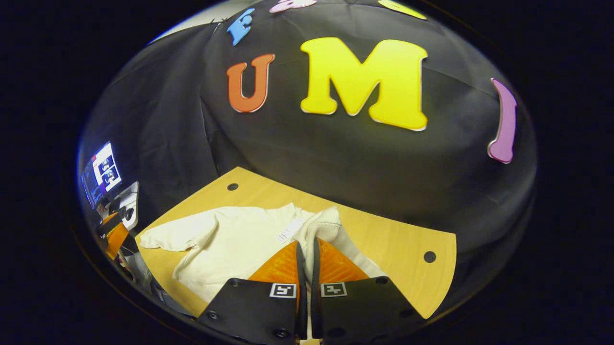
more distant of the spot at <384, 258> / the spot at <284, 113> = spot at <284, 113>
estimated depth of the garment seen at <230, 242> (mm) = 384
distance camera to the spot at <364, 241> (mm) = 400
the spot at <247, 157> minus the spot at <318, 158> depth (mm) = 217
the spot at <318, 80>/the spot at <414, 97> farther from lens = spot at <318, 80>
